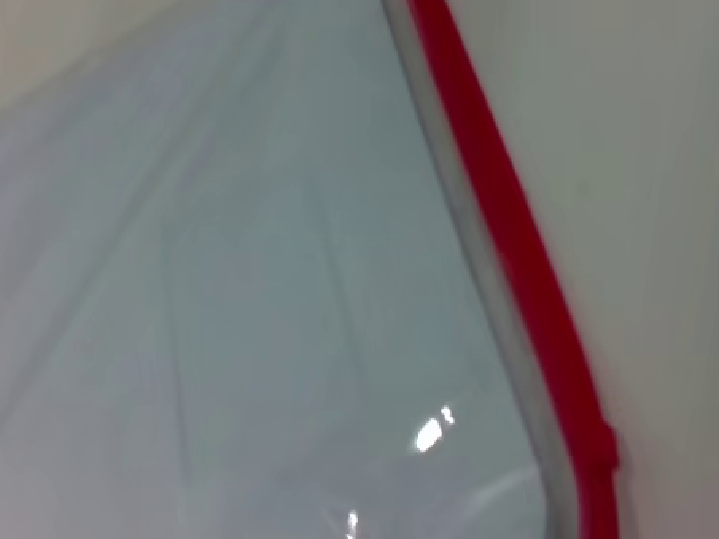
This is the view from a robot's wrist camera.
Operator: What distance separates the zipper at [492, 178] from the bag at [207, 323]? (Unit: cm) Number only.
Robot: 11.4
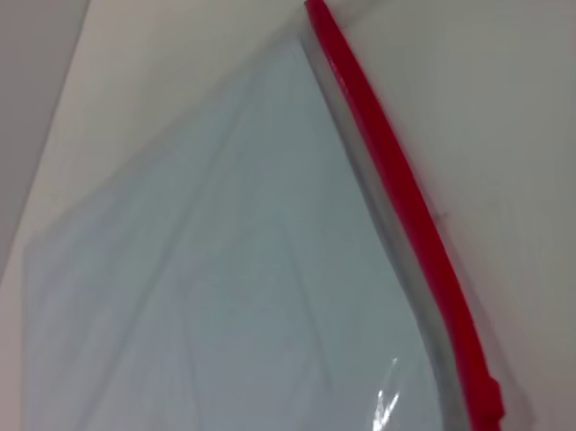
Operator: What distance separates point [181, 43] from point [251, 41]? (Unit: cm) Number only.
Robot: 7.7
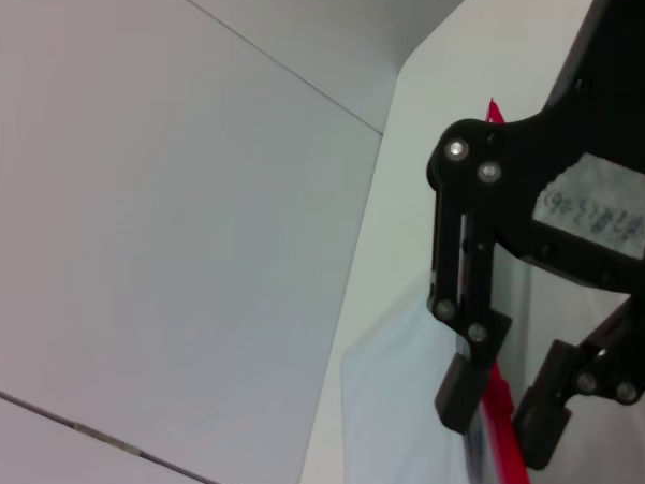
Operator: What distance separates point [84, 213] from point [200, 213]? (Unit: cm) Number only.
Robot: 10.0
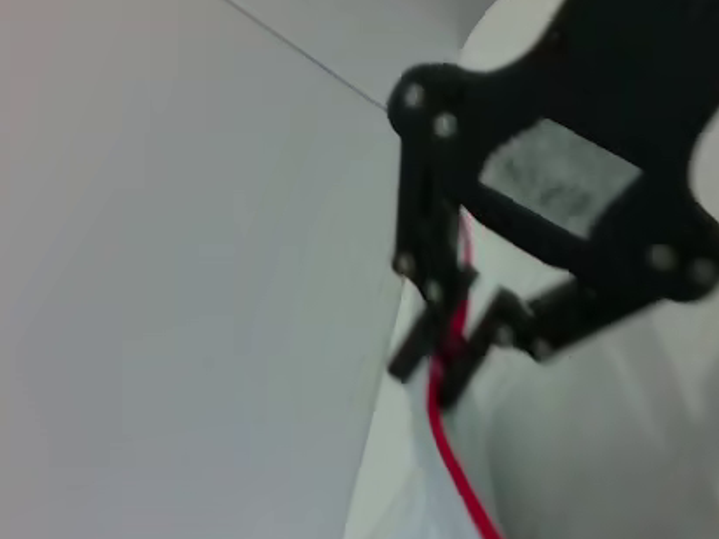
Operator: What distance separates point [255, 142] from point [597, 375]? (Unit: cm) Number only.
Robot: 31.5
